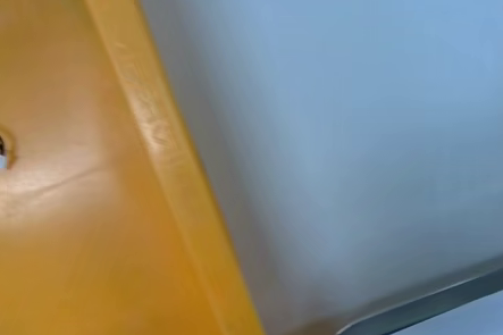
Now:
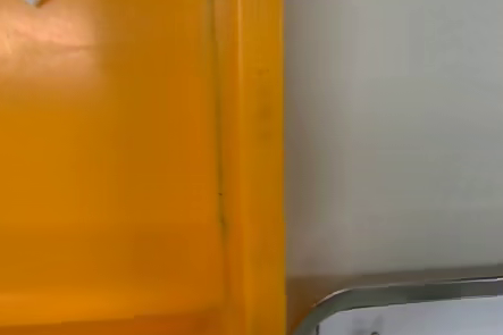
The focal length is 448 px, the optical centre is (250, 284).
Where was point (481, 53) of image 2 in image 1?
[408, 62]
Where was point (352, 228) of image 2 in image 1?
[343, 262]
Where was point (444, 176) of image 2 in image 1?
[418, 184]
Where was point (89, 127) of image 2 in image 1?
[75, 249]
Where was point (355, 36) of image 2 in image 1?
[280, 92]
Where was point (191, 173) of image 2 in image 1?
[173, 259]
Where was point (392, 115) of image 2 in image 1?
[341, 146]
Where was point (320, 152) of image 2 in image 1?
[285, 203]
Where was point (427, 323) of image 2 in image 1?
[460, 332]
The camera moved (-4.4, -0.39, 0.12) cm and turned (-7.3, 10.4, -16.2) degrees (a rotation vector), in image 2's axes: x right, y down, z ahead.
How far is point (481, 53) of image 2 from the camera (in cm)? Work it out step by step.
Same point in image 1: (408, 62)
Lens distortion: small
Corrected for the turn = (408, 62) rotated by (7.3, -10.4, 16.2) degrees = (392, 46)
Disparity in x = 392 - 481 = -89 px
Pixels from centre = 392 - 250 = 142 px
Depth = (focal length * move right - pixels from centre * move ahead) / disparity = (448 * (-4.4) - 142 * 0.12) / (-89) = (-1971.2 - 17.04) / (-89) = -1988.24 / (-89) = 22.3 cm
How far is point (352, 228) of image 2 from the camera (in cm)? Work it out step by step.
Same point in image 1: (343, 262)
Lens distortion: small
Corrected for the turn = (343, 262) rotated by (7.3, -10.4, 16.2) degrees = (272, 221)
Disparity in x = 272 - 352 = -80 px
Pixels from centre = 272 - 250 = 22 px
Depth = (focal length * move right - pixels from centre * move ahead) / disparity = (448 * (-4.4) - 22 * 0.12) / (-80) = (-1971.2 - 2.64) / (-80) = -1973.84 / (-80) = 24.7 cm
